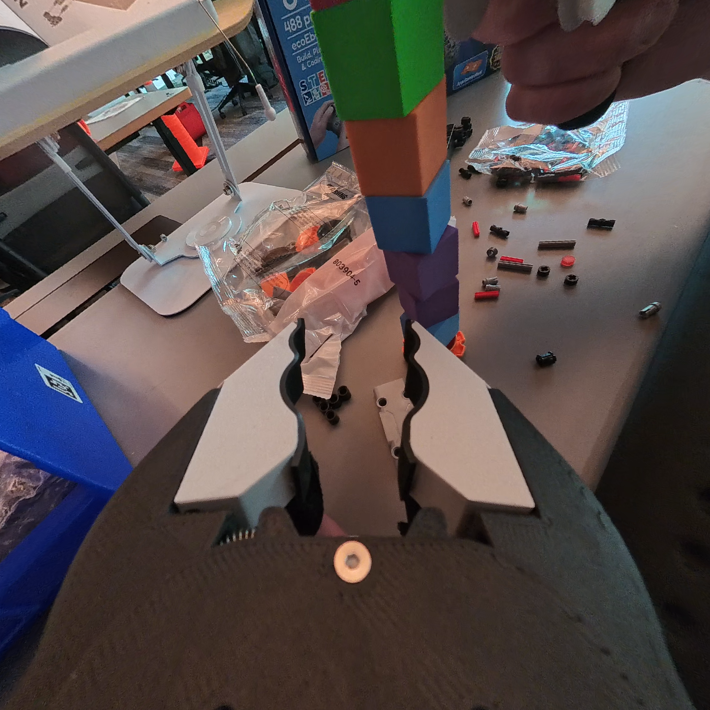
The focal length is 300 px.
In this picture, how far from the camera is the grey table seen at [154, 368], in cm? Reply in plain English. 27.2 cm.
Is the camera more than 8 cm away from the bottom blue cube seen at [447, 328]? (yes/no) yes
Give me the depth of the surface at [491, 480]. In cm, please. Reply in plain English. 6.6 cm, roughly.
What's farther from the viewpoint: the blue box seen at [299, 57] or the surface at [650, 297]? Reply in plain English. The blue box seen at [299, 57] lies farther out.
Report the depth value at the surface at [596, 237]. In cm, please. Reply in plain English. About 22.0 cm from the camera.
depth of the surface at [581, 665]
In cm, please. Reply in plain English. Maybe 3.9 cm.
